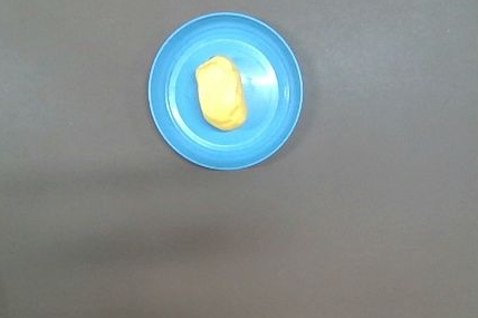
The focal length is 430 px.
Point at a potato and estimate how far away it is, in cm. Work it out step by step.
Location: (221, 94)
Edge pixels: (214, 56), (227, 130)
Apparent size = sqrt((227 - 214)^2 + (130 - 56)^2) = 75 px
Actual size ≈ 9.0 cm
Distance = focal length * actual size / apparent size = 430 * 9.0 / 75 = 51.6 cm
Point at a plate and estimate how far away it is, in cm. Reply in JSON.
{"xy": [275, 136], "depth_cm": 56.9}
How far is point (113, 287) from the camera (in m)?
0.621
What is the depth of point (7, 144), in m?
0.589
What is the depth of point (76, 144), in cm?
58.7
